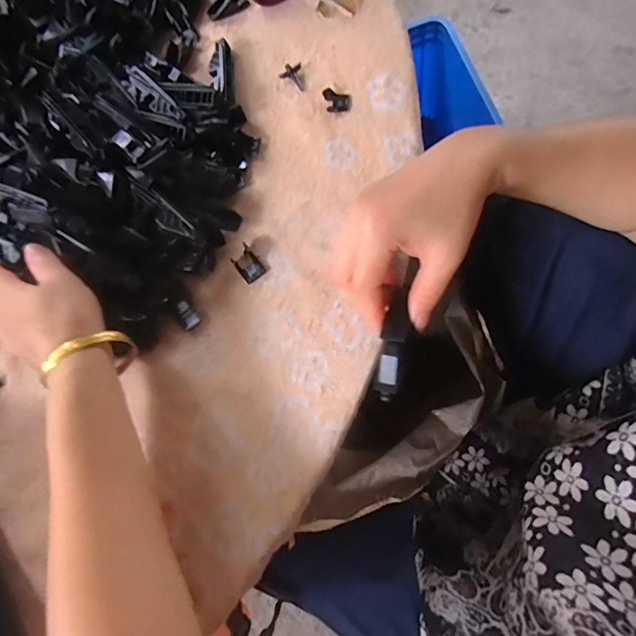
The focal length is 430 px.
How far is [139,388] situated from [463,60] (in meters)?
0.904

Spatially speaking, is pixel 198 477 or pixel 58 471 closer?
pixel 58 471

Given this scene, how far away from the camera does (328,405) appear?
0.305 meters

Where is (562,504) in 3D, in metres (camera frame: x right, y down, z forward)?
(0.162, 0.124, 0.287)

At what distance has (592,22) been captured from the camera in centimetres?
116.3

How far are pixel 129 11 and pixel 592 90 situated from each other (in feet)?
4.075

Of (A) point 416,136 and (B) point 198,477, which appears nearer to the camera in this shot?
(B) point 198,477

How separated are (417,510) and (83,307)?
1.171 feet

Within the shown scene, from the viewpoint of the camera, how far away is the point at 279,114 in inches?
14.85

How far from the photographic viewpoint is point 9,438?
0.335 metres

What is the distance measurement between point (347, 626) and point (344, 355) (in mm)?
361

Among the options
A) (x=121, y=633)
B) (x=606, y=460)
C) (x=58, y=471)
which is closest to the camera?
(x=121, y=633)

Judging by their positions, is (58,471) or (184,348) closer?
(58,471)

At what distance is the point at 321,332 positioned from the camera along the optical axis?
32.2 cm

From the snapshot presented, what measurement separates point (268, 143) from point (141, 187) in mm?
113

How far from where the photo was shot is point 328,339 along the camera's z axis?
320mm

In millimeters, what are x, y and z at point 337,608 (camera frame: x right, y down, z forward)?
(22, 323, 482)

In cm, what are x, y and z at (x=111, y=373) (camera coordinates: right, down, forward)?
(-13.3, 3.6, 27.9)

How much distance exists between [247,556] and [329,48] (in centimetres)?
41.1

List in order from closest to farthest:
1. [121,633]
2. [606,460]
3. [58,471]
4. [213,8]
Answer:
[121,633] → [58,471] → [606,460] → [213,8]

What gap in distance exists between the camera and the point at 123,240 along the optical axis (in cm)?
32.4

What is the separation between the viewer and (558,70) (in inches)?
46.05

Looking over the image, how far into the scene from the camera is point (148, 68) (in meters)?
0.389
